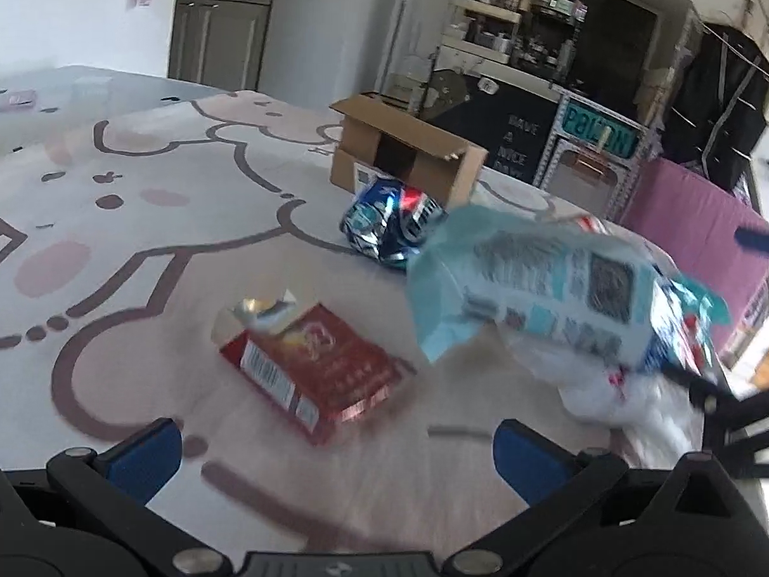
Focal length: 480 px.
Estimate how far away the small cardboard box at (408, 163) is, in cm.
46.0
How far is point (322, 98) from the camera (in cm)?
213.5
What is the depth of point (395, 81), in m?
2.35
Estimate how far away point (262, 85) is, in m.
2.22
